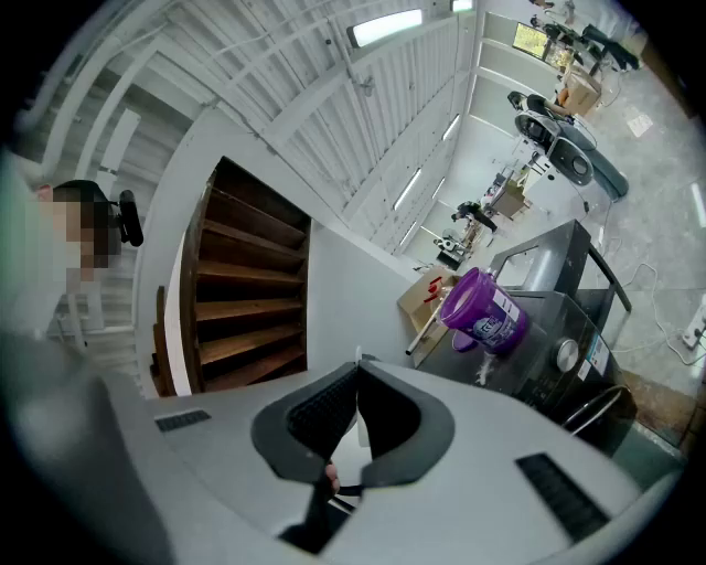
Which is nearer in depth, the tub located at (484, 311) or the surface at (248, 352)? tub located at (484, 311)
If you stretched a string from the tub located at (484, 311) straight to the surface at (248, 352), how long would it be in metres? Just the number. 1.483
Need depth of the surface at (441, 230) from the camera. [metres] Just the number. 4.529
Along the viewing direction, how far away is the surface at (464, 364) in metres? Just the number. 0.415
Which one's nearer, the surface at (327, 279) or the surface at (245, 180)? surface at (245, 180)
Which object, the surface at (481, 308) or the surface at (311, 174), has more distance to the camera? surface at (311, 174)
